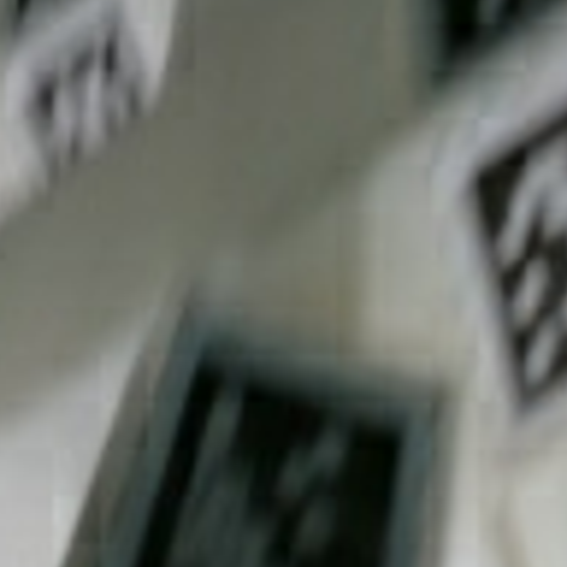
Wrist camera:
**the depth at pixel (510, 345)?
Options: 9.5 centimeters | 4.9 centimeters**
9.5 centimeters

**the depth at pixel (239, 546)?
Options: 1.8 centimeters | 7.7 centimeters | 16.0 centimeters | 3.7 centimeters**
7.7 centimeters

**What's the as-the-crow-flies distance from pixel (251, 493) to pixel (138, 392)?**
1.5 centimeters

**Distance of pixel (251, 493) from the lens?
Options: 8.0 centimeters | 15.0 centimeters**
8.0 centimeters

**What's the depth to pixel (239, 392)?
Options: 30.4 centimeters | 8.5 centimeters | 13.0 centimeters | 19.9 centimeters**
8.5 centimeters

